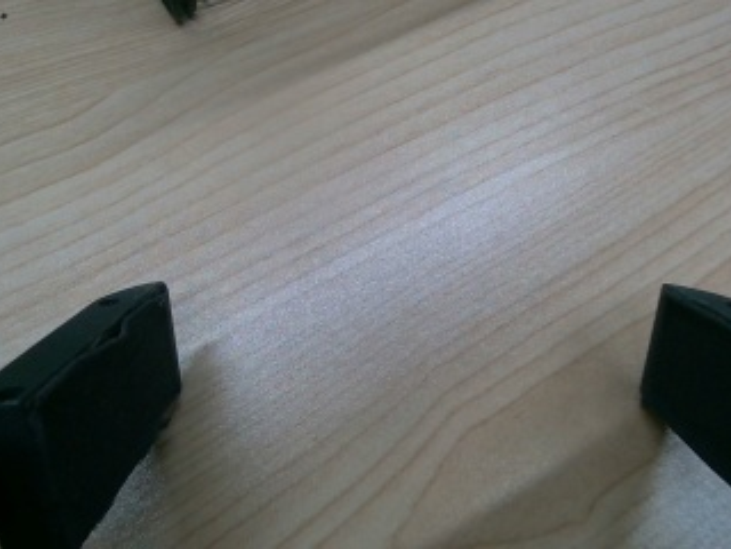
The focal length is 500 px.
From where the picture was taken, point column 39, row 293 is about 4 in away.
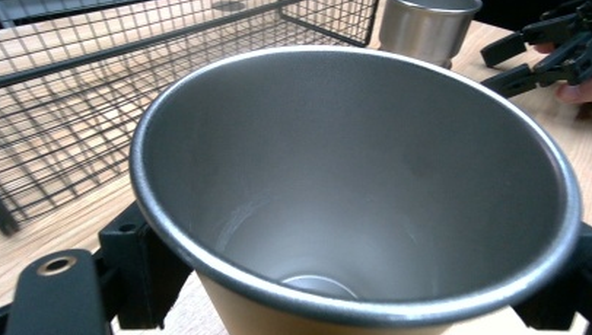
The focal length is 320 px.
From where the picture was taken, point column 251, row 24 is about 16 in away.
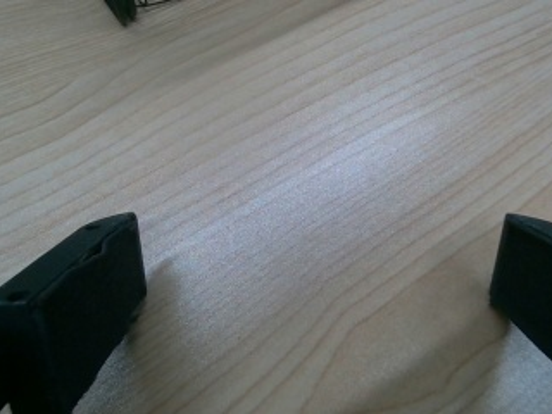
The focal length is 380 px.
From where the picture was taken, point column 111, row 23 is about 6 in away.
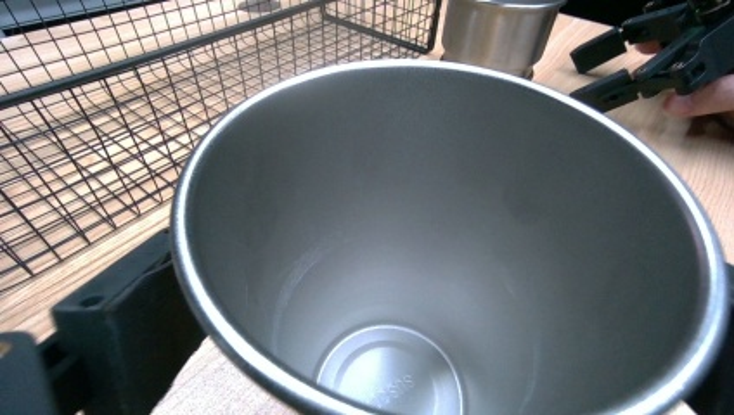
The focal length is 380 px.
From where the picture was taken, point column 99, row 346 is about 2 in away.
